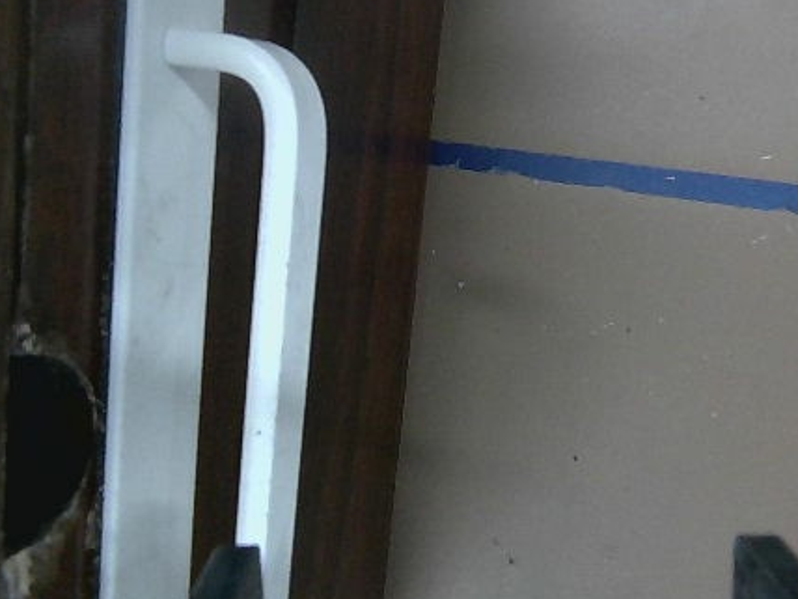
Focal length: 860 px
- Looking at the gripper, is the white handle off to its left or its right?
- left
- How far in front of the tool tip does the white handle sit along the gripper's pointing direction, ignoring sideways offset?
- approx. 17mm
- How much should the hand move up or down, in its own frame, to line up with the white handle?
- up 96mm
